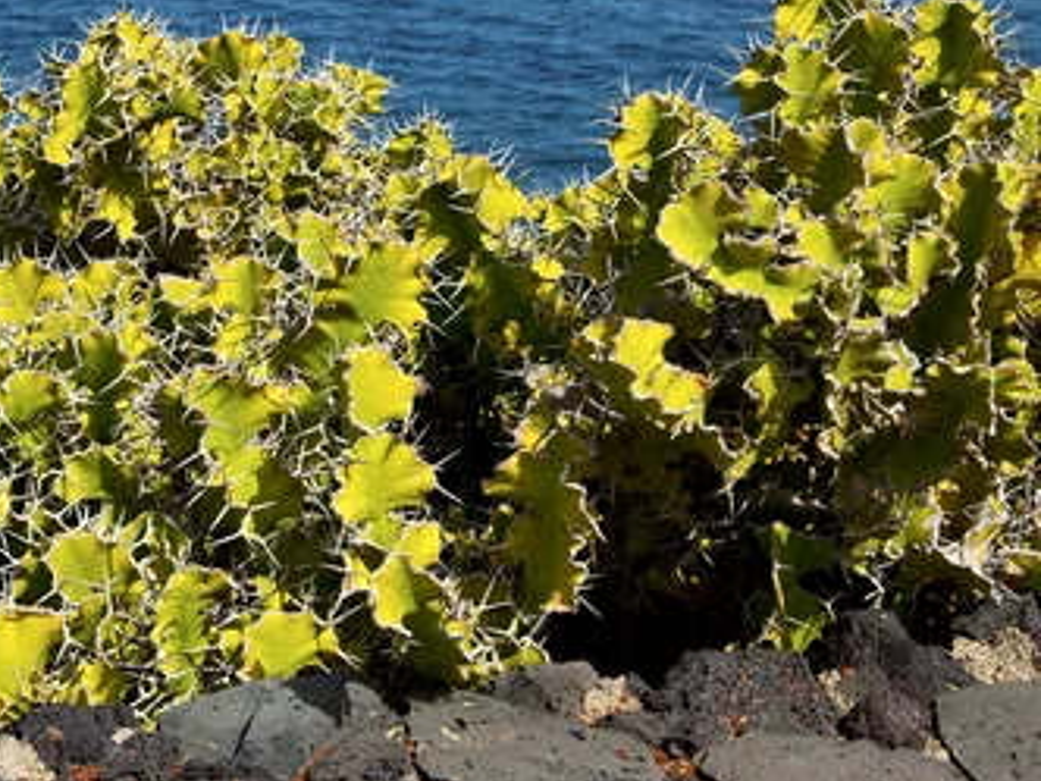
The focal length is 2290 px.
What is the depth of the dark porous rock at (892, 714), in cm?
548.0
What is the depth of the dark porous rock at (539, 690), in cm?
561.7
